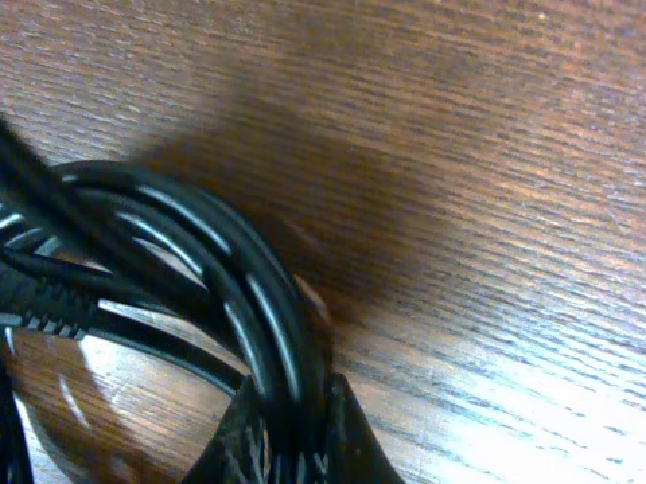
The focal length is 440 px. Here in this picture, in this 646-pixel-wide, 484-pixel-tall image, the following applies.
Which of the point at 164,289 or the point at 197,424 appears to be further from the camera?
the point at 197,424

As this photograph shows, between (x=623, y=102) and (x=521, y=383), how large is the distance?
0.06m

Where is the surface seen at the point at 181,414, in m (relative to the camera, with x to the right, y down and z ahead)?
(-0.037, 0.045, 0.112)

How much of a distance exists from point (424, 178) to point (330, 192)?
0.78 inches

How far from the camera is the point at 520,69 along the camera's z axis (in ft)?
0.28

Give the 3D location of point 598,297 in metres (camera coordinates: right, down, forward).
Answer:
(0.055, 0.011, 0.090)

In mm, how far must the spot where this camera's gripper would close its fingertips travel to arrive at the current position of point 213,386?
27

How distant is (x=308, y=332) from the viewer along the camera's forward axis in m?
0.09

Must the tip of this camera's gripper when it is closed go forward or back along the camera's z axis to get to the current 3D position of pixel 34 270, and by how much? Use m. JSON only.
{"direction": "back", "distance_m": 0.017}

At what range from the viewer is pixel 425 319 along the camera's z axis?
97mm

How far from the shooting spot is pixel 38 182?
0.06 metres

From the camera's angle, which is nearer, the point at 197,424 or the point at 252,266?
the point at 252,266

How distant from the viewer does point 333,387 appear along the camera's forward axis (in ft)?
0.28

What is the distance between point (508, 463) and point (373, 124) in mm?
81

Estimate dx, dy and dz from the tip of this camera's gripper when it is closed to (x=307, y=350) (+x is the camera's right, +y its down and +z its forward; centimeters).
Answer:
(0.2, -1.3, -0.8)

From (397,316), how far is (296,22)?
6.6 cm

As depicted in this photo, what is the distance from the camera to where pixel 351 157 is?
0.09 meters

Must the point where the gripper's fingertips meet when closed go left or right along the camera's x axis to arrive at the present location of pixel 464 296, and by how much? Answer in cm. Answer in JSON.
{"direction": "right", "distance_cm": 3.5}

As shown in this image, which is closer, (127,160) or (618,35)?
(618,35)

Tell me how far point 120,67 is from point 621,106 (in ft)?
0.34

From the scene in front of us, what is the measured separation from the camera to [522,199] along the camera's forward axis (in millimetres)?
89

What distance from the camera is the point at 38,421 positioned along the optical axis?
121mm

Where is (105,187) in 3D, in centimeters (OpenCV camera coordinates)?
(-4.6, -1.1, 8.9)

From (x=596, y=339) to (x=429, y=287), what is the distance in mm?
35

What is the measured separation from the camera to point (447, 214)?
3.60 inches
